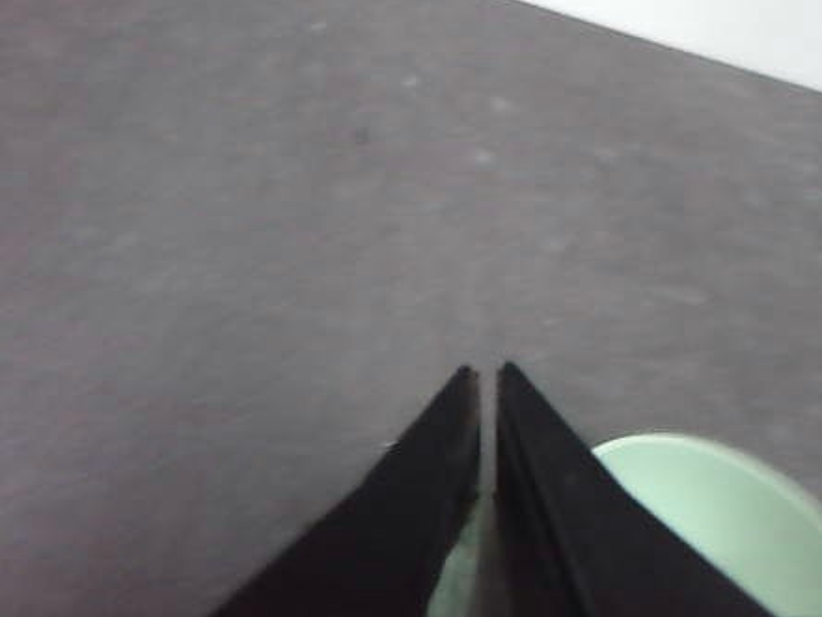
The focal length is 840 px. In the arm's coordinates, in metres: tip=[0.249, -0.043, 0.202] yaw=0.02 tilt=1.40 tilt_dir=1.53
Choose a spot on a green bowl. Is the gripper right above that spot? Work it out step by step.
Green bowl: pixel (739, 532)
Spot straight below the gripper: below the picture
Error right in the picture ≈ 0.148 m
Error up in the picture ≈ 0.117 m
Picture right, in the arm's axes = (cos(yaw), sin(yaw)) = (cos(0.02), sin(0.02)) = (1.000, 0.020)
Picture up, in the arm's axes = (-sin(yaw), cos(yaw)) = (-0.020, 1.000)
Move = error right × picture right + error up × picture up = 0.148 × (1.000, 0.020) + 0.117 × (-0.020, 1.000) = (0.146, 0.120) m
New position = tip + move = (0.249, -0.043) + (0.146, 0.120) = (0.395, 0.077) m
Length of the move = √(0.146² + 0.120²) = 0.189 m
Lined up (within 0.02 m)? 0.189 ≥ 0.02, so no
